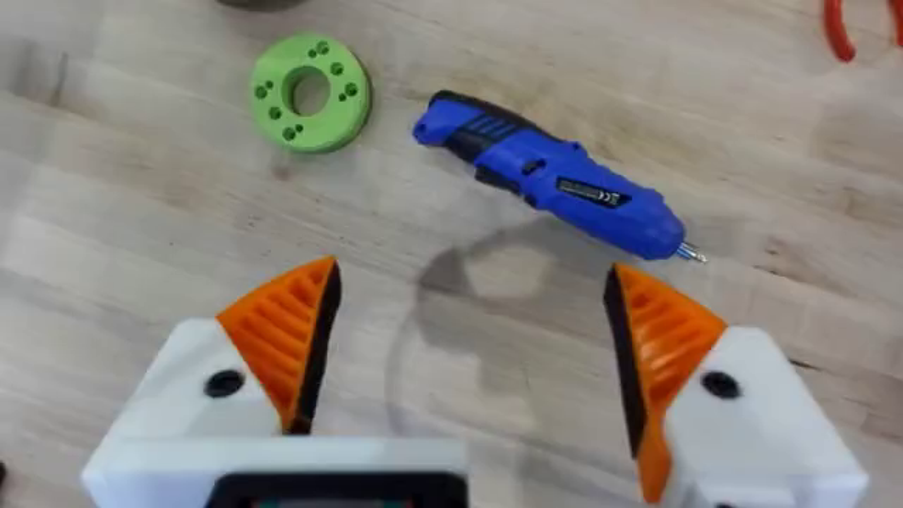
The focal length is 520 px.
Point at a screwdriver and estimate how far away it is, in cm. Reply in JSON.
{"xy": [558, 175], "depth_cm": 35.2}
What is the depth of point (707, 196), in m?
0.387
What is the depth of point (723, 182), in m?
0.386
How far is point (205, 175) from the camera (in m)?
0.411
